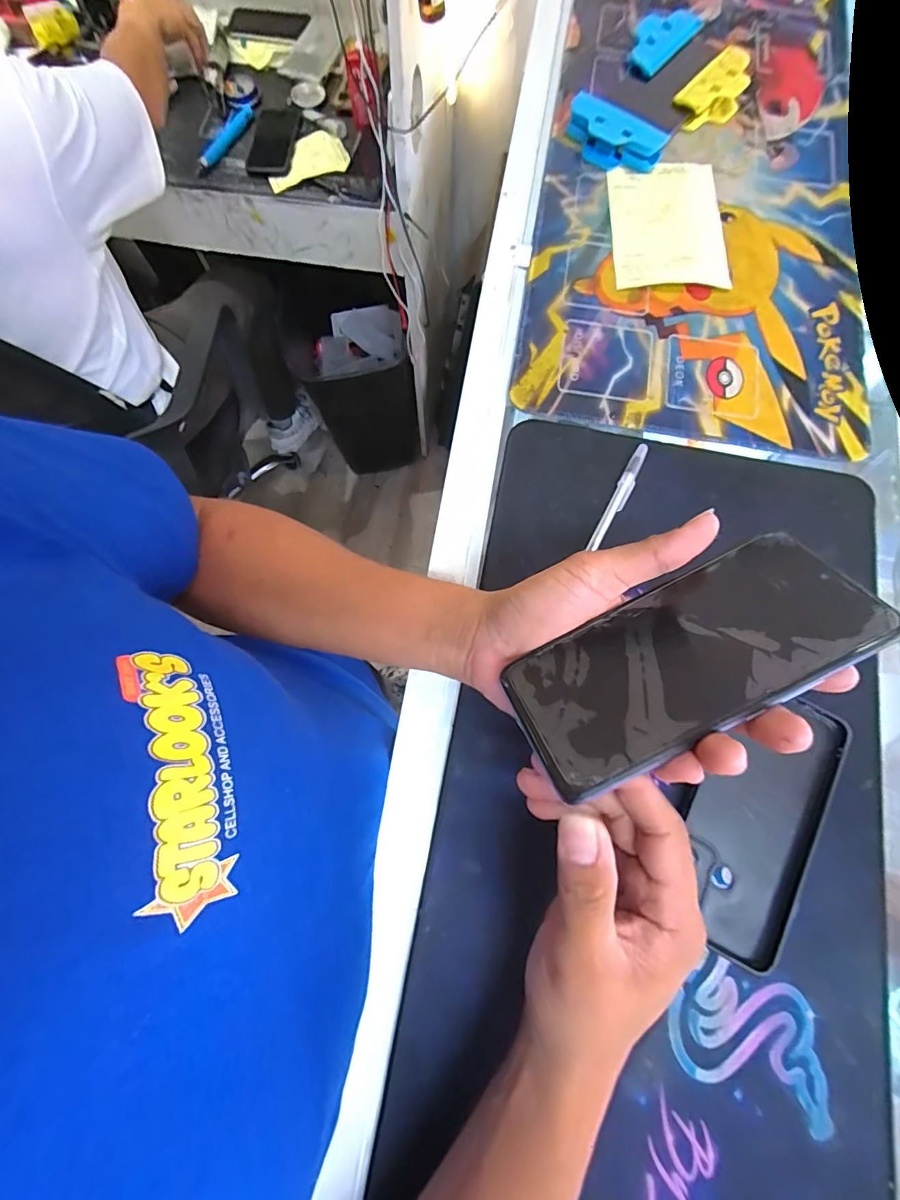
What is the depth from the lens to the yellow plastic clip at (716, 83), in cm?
46.2
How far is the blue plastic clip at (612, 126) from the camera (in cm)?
44.6
